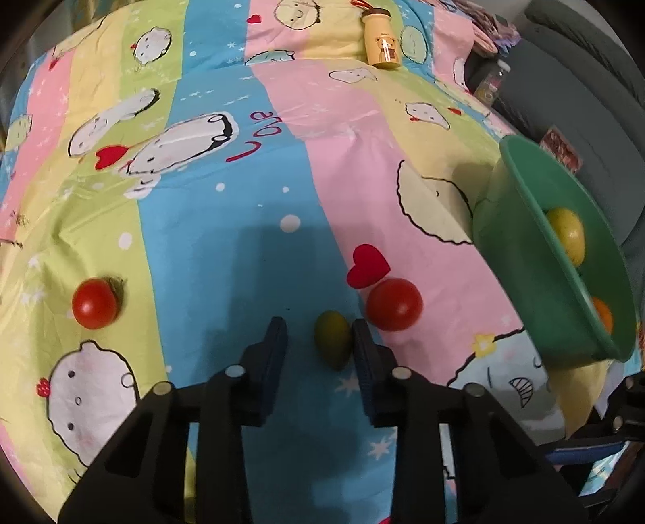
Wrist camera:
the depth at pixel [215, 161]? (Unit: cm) 14.4 cm.
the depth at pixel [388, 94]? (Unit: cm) 28.2 cm.
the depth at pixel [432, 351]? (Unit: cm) 11.9 cm.
